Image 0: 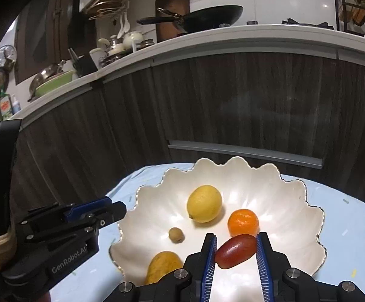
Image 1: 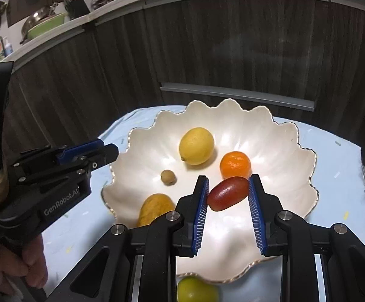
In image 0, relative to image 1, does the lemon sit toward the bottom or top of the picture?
bottom
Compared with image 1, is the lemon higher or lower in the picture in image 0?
lower
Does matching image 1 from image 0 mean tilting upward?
no
